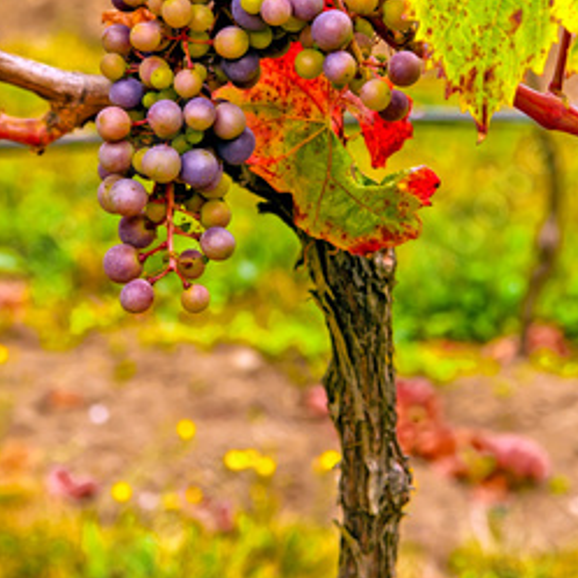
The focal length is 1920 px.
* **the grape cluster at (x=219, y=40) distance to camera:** 68.3 cm
